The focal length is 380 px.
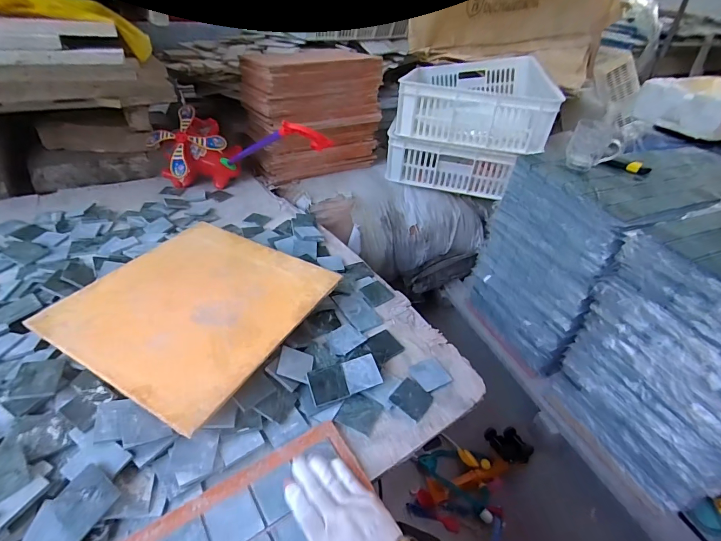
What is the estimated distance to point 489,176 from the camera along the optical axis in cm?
108.2

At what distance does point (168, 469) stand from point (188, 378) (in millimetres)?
102

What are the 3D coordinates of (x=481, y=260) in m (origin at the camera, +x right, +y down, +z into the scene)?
(0.365, -0.030, 1.147)

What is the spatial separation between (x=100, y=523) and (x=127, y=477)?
4.4 centimetres

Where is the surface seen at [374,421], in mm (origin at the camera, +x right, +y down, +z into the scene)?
(19, 202, 513)

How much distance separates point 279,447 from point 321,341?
173 millimetres

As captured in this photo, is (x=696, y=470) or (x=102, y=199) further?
(x=102, y=199)

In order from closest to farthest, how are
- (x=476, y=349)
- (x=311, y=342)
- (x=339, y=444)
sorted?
(x=339, y=444) → (x=311, y=342) → (x=476, y=349)

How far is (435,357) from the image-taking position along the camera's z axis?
597 millimetres

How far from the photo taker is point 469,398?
1.776ft

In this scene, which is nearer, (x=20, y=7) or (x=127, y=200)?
(x=20, y=7)

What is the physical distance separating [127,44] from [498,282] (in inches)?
40.74

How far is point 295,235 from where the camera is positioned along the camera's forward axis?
82.0 cm

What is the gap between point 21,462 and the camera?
0.413 m

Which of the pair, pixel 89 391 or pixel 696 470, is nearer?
pixel 89 391

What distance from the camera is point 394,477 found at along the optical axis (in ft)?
3.131

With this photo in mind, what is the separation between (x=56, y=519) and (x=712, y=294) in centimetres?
98.2

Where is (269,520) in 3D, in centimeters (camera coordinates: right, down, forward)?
(-9.8, 26.8, 41.0)

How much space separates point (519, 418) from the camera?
3.486ft

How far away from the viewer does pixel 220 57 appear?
4.389 feet

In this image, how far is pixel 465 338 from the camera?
1.256 metres

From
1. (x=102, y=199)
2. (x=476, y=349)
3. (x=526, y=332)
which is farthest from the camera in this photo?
(x=476, y=349)

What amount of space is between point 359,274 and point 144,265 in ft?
1.239
